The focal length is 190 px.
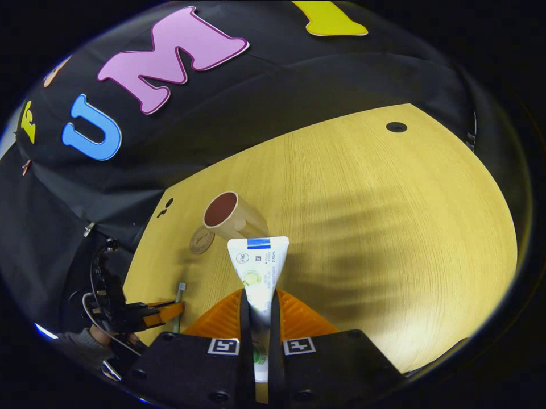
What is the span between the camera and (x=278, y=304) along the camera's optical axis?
0.107m

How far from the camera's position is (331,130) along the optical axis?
425 mm

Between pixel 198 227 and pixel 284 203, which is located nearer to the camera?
pixel 284 203

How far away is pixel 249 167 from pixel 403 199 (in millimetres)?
399

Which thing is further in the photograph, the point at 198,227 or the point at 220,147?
the point at 220,147

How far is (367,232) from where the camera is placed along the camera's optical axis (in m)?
0.227

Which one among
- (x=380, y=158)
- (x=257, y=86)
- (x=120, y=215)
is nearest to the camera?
(x=380, y=158)

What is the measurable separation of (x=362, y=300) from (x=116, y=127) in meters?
0.788

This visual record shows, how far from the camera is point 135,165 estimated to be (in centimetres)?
57.2

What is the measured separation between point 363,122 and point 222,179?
453 millimetres

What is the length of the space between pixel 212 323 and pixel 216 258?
281 millimetres

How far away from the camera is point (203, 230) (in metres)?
0.434

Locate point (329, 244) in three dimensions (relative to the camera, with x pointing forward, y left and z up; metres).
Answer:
(0.247, -0.081, -0.064)

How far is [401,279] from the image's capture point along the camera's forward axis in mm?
161

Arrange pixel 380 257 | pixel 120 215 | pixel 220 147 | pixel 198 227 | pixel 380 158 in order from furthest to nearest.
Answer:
pixel 120 215
pixel 220 147
pixel 198 227
pixel 380 158
pixel 380 257

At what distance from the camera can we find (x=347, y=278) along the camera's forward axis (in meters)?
0.202

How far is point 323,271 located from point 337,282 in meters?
0.027

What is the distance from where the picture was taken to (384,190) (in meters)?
0.251

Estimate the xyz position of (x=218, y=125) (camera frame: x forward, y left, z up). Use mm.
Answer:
(473, 154, 266)

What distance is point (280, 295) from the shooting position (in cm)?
12.1

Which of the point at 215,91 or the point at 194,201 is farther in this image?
the point at 194,201

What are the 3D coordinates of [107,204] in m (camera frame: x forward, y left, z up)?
(0.712, 0.920, 0.007)

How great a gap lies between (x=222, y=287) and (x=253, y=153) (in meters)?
0.446
